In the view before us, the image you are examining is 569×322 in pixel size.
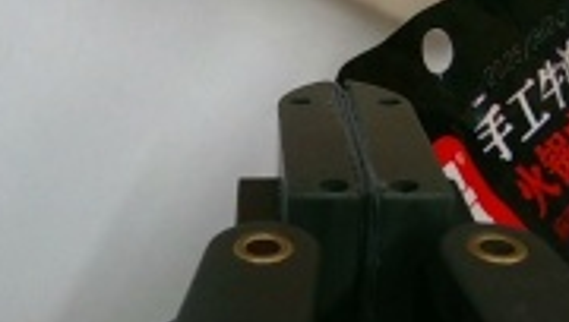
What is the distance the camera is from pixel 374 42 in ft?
0.634

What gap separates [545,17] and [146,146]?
0.298 feet

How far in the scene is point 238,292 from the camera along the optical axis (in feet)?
0.230

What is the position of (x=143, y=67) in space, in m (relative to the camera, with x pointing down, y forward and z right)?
(-0.023, 0.172, -0.035)

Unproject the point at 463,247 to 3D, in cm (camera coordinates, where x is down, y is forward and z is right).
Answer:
(1.0, 7.7, 2.0)

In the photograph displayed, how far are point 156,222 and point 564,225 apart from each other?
0.084m

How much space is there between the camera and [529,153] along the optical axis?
12.6cm

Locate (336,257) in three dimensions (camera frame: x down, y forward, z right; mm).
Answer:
(12, 88, 7)

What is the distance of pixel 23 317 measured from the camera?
5.31 inches

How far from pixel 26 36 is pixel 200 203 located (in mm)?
61

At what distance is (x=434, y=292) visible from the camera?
7.8cm

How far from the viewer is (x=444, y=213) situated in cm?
8.6

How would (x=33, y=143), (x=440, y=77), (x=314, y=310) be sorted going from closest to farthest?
(x=314, y=310) < (x=440, y=77) < (x=33, y=143)

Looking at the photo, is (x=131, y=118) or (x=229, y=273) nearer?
(x=229, y=273)

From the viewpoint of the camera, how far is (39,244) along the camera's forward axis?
0.143 meters

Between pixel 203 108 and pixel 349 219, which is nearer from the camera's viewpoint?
pixel 349 219

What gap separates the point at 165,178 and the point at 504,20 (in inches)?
3.16

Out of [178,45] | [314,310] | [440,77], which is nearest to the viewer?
[314,310]

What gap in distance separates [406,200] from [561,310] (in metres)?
0.024

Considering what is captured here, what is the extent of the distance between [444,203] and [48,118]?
0.345 feet

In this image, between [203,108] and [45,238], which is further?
[203,108]

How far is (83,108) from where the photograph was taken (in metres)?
0.162

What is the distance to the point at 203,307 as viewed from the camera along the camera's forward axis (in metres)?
0.067
